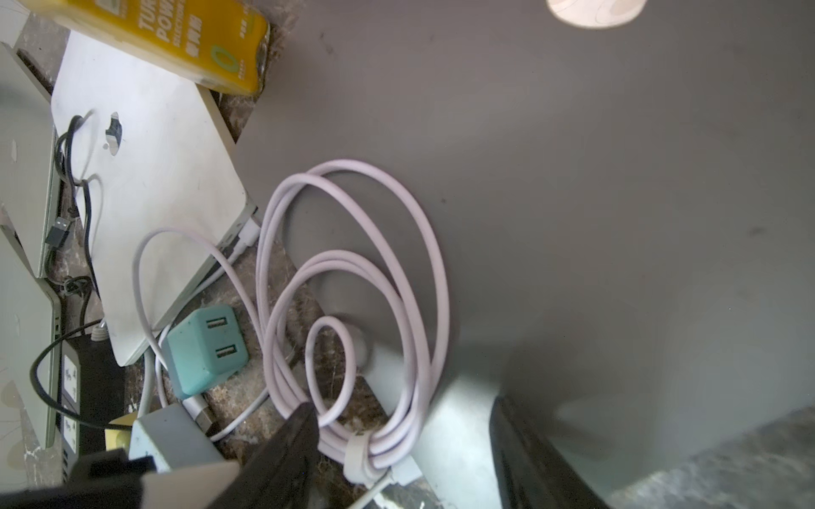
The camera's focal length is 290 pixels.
Measured from the camera, the closed silver MacBook at (x=153, y=197) is 0.210 m away.
Depth aside, aligning with the closed silver MacBook at (x=153, y=197) needs a move of 0.187 m left and 0.028 m up.
The gripper's vertical error to the dark grey laptop at (x=573, y=175), expressed in its own frame, is 0.069 m up.
Aligning the TCP with the teal two-port USB adapter at (x=208, y=352) requires a shift to the left.
Relative to my fingers, the dark grey laptop at (x=573, y=175) is on my right.
The axial distance from the jaws to the dark grey laptop at (x=573, y=175) is 0.025 m.
